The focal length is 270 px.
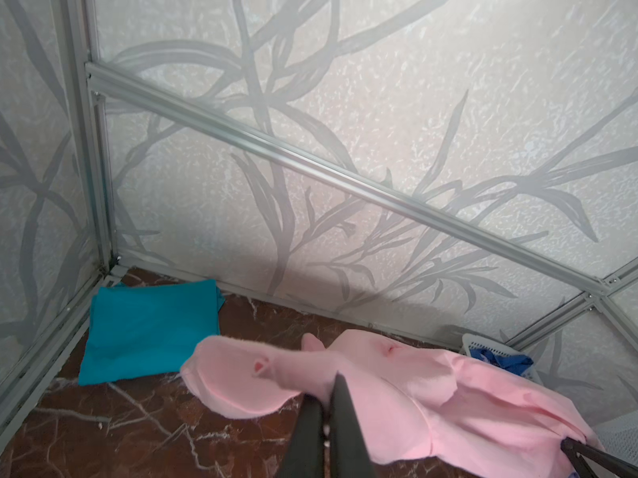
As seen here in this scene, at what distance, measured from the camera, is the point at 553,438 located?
12.77 inches

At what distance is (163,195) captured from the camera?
1.867ft

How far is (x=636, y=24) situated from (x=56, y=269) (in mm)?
1023

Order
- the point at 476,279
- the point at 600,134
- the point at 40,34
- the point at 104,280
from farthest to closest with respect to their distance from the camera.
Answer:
the point at 476,279 → the point at 104,280 → the point at 600,134 → the point at 40,34

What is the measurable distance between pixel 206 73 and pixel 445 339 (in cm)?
95.1

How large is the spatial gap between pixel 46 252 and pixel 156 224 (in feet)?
0.586

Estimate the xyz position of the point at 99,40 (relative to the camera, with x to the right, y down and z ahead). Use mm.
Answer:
(-322, -273, 405)

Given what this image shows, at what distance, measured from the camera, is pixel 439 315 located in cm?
81.4

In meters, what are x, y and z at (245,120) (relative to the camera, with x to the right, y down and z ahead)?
(-0.128, -0.193, 0.471)

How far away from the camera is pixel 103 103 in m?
0.456

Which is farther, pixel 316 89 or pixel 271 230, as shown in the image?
pixel 271 230

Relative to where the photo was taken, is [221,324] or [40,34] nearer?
[40,34]

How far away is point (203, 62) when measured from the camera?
1.377 feet

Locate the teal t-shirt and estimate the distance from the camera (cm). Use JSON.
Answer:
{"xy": [145, 327], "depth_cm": 53.6}

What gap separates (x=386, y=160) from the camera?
0.511 m

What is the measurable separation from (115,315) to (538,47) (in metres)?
0.841

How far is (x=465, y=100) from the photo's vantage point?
44.1 centimetres

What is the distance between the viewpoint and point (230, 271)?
708 mm
